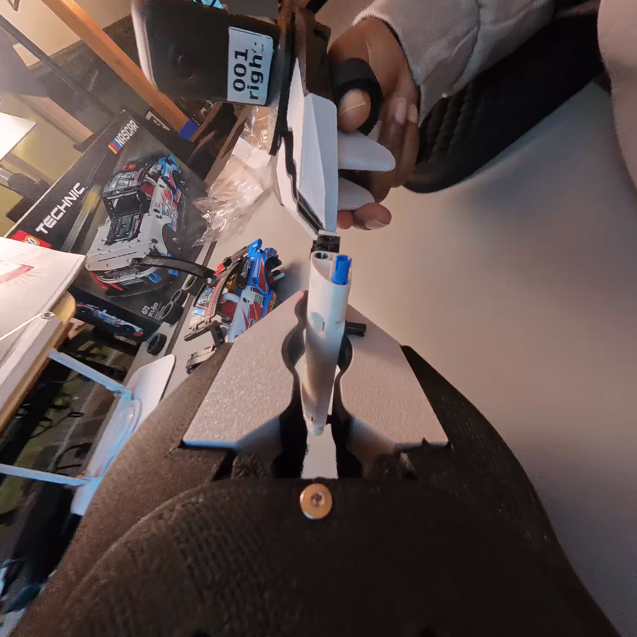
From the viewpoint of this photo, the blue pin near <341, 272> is 8.9 cm away.
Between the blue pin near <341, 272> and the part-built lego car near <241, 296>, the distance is 22.9 cm.
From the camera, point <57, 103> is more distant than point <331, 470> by 299.0 cm.
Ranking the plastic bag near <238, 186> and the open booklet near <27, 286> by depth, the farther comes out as the plastic bag.
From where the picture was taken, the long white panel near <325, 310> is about 9.8 cm away.
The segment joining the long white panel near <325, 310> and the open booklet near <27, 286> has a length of 51.0 cm.
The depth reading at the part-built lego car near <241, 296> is 29.8 cm.
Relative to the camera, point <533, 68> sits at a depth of 22.5 cm.
